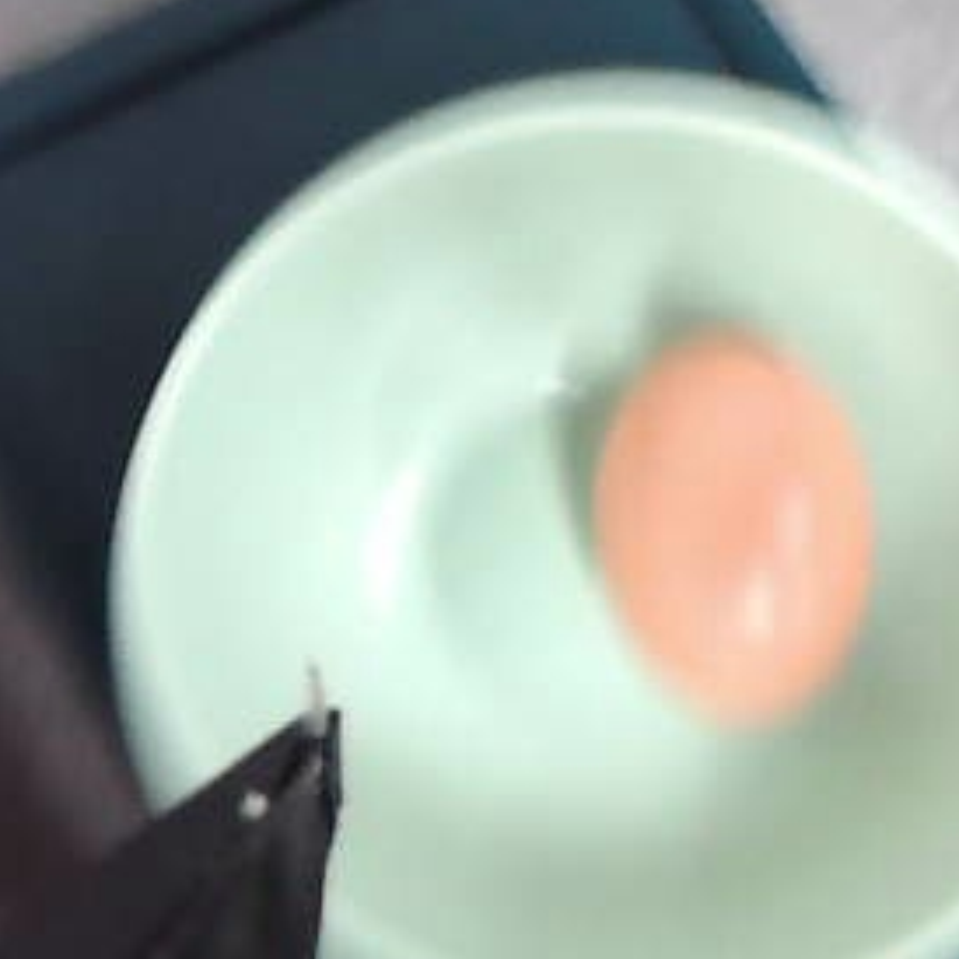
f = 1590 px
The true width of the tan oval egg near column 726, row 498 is 2 in.
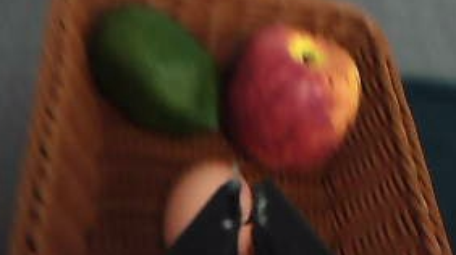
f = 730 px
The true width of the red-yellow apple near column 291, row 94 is 3 in.
